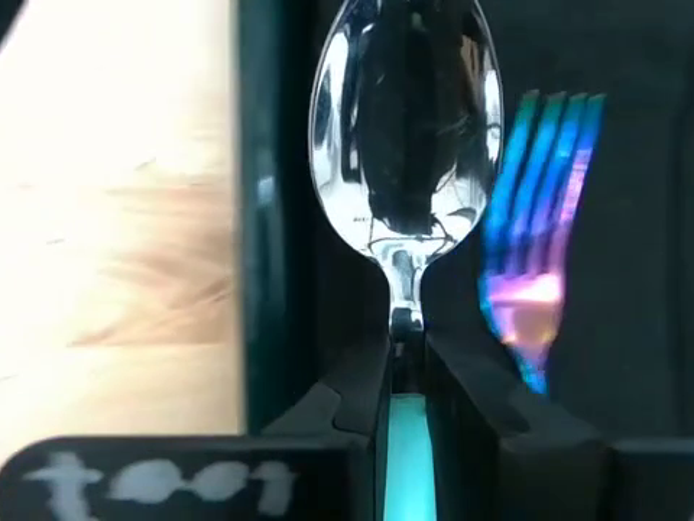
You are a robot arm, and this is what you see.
Query: Compute the depth of the spot at pixel <281, 282> in camera coordinates.
[a] 5.7 cm [b] 10.8 cm [c] 20.5 cm
Result: b
Query: The spot at pixel <318, 301> or the spot at pixel <687, 381>: which one is nearer the camera?
[a] the spot at pixel <687, 381> [b] the spot at pixel <318, 301>
Result: b
Query: What's the distance to the spot at pixel <573, 433> from the camera position?
[a] 1.3 cm [b] 2.8 cm [c] 5.8 cm
Result: c
Query: The spot at pixel <216, 300> or the spot at pixel <433, 460>: which one is farther away from the camera?
[a] the spot at pixel <216, 300> [b] the spot at pixel <433, 460>
Result: a
